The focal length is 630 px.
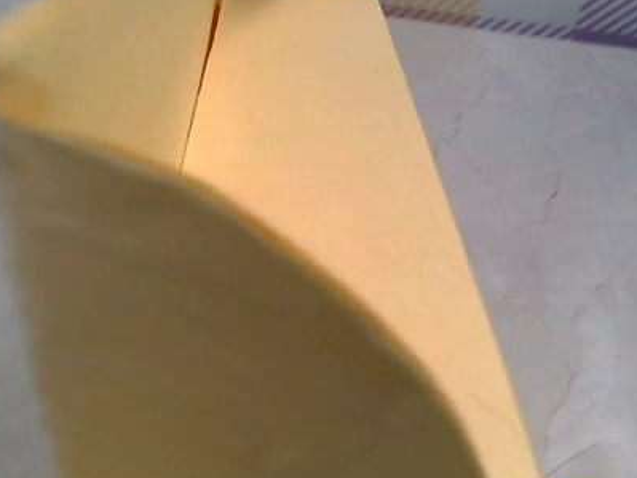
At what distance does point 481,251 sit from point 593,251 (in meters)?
0.054

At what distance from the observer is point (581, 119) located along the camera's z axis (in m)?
0.404

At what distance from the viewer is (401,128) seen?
0.343 feet

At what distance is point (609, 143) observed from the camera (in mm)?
380

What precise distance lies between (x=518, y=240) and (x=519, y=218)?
0.019m

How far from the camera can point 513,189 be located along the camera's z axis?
336 millimetres

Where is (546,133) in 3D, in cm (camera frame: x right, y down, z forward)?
(13.9, -6.4, 38.6)

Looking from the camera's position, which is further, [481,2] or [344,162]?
[481,2]

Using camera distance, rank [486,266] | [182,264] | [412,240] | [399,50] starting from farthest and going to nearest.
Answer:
[399,50], [486,266], [412,240], [182,264]

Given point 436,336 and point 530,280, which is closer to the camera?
point 436,336

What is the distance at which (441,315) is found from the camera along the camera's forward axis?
0.072 meters

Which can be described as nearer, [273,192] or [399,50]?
[273,192]

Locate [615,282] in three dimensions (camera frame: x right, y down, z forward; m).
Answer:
(0.133, 0.019, 0.281)

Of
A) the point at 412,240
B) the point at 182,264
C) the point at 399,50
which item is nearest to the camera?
the point at 182,264

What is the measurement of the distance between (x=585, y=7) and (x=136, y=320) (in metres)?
0.604

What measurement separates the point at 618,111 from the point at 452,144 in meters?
0.128

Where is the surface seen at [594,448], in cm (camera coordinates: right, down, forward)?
(9.4, 7.1, 21.1)

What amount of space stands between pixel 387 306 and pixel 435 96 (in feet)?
1.203

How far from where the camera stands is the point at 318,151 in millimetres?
96

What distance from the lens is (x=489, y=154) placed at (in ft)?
1.194

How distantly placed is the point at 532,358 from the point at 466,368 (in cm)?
19.2

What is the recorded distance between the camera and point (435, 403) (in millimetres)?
55

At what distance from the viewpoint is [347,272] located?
0.077 metres
